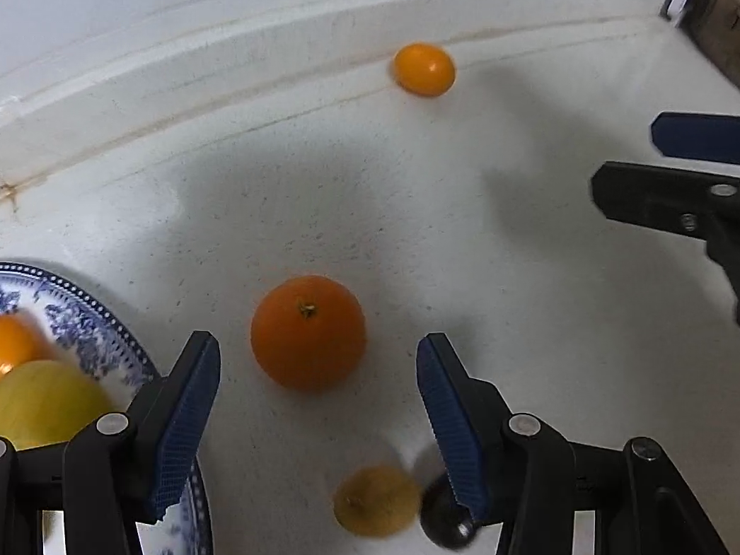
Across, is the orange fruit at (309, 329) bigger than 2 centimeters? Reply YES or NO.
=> YES
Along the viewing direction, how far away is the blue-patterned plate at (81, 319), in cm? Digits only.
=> 15.4
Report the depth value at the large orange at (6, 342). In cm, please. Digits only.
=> 13.2
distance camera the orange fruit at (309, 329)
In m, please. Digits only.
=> 0.136
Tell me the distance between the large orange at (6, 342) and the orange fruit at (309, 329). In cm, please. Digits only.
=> 11.8
